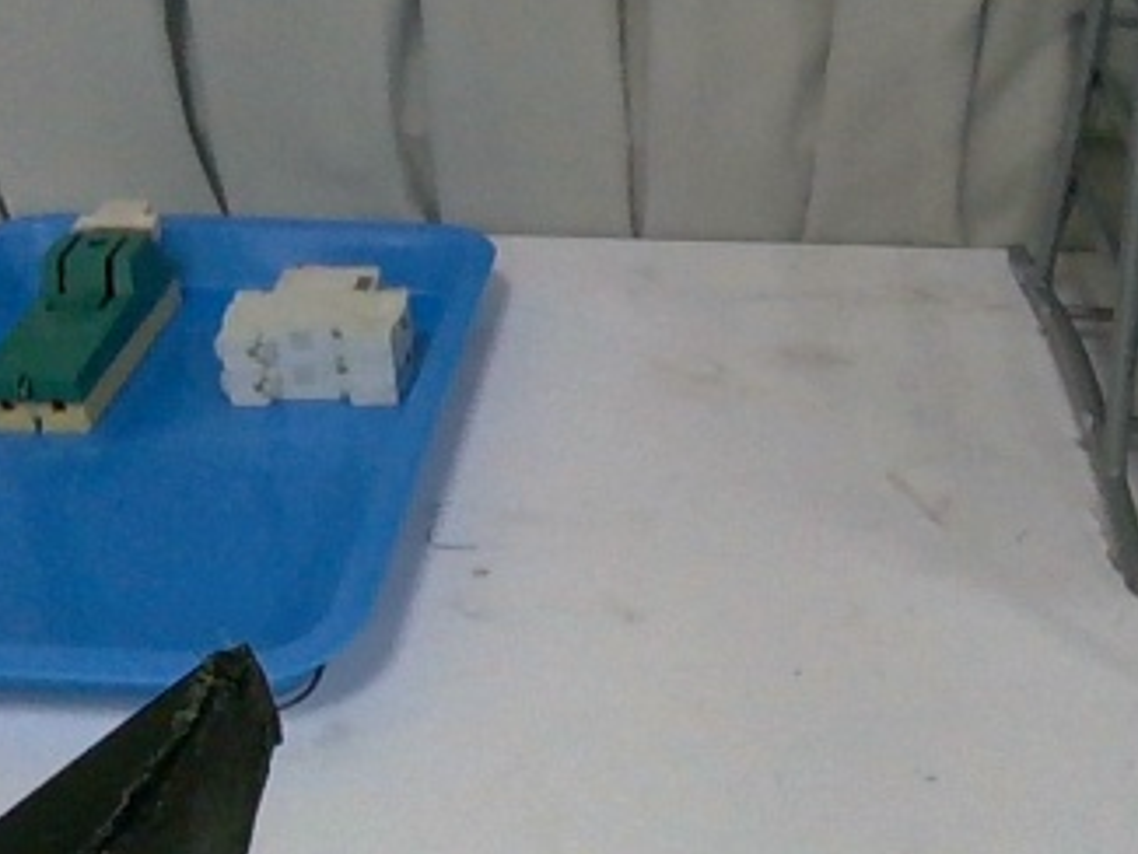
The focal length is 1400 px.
The width across the white terminal block at pixel (327, 334) works out to 0.08 meters.
The camera depth at the white terminal block at pixel (327, 334) is 0.60 meters.
